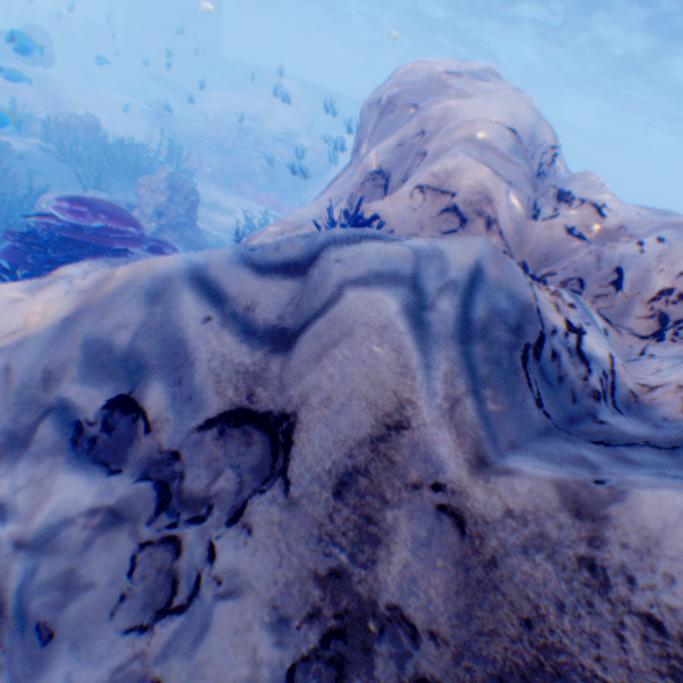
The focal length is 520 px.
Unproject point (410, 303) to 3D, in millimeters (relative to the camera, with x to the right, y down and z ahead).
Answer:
(332, -178, 2467)

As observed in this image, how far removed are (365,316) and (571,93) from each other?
166ft

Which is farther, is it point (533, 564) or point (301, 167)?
point (301, 167)

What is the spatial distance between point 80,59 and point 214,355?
47.6 m

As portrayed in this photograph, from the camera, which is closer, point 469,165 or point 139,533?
point 139,533

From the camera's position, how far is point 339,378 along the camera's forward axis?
2420 millimetres

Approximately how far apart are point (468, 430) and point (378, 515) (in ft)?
1.80

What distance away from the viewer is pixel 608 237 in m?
4.48

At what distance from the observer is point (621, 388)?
2.80 m

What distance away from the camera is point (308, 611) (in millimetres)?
2201

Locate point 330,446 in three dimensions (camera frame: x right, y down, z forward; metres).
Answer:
(-0.04, 0.48, 2.36)

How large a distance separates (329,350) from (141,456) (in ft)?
4.17

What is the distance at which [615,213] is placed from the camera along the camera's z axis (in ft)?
15.4

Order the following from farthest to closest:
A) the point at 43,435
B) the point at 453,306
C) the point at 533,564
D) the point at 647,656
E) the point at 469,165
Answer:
1. the point at 469,165
2. the point at 43,435
3. the point at 453,306
4. the point at 533,564
5. the point at 647,656

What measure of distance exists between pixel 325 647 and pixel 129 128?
31208 millimetres

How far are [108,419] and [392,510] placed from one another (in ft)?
5.76

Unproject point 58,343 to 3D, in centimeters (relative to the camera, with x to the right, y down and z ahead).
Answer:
(-169, 2, 319)

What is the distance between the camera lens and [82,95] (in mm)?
28088

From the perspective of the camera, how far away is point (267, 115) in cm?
3254

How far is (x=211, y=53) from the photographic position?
42.7 m

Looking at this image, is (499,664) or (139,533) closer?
(499,664)

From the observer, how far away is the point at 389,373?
2.30m

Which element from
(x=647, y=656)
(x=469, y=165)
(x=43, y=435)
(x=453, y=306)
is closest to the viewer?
(x=647, y=656)
